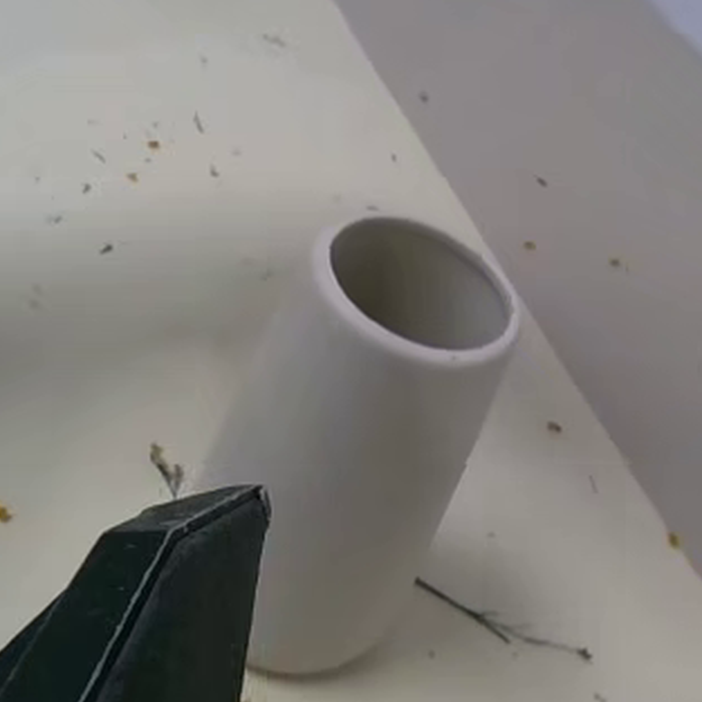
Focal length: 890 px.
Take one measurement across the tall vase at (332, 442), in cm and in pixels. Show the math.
Physical size: about 6.9 cm
Edge pixels: (236, 397), (451, 497)
Size in pixels = sqrt((451 - 236)^2 + (497 - 397)^2) = 237 px
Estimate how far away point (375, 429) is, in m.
0.224
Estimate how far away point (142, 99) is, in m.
0.457
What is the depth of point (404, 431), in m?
0.227
